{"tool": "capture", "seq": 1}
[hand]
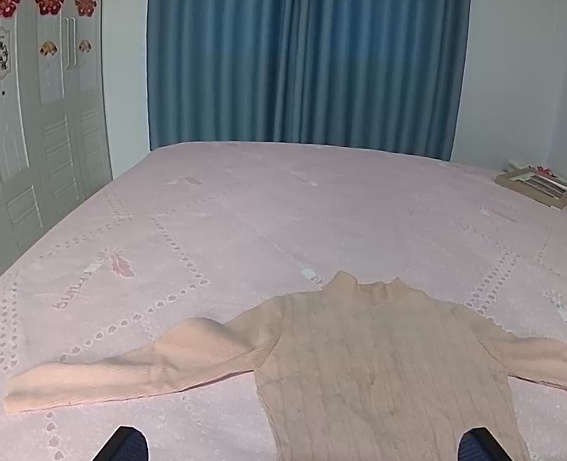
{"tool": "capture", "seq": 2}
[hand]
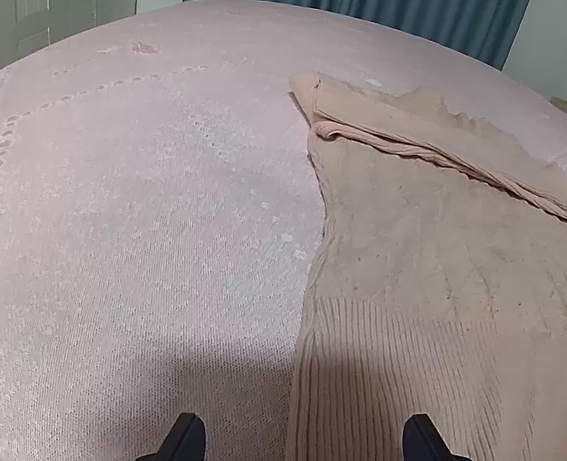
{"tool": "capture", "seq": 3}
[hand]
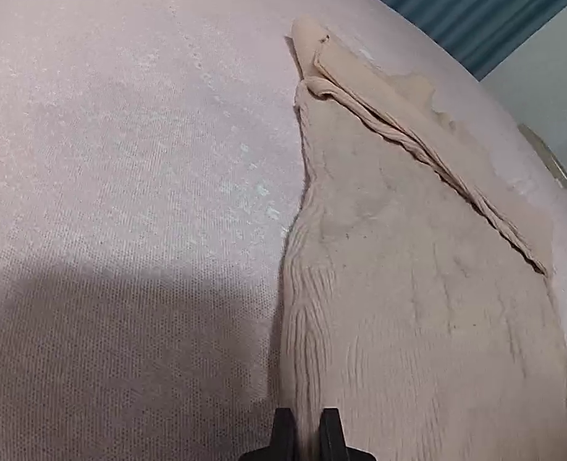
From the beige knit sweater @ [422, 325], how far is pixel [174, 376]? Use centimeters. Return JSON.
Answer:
{"estimate_cm": 13.0}
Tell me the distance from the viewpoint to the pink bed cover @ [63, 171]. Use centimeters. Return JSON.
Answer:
{"estimate_cm": 14.0}
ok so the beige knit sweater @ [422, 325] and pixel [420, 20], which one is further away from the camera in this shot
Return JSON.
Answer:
{"estimate": "pixel [420, 20]"}
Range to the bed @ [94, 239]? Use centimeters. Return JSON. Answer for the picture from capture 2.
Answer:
{"estimate_cm": 19.8}
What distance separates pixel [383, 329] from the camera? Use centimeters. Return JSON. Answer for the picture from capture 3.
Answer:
{"estimate_cm": 16.8}
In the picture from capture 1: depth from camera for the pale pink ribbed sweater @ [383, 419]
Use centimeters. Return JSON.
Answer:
{"estimate_cm": 39.4}
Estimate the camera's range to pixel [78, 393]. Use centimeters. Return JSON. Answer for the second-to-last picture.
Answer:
{"estimate_cm": 12.7}
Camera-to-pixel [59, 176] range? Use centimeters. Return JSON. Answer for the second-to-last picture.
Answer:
{"estimate_cm": 24.6}
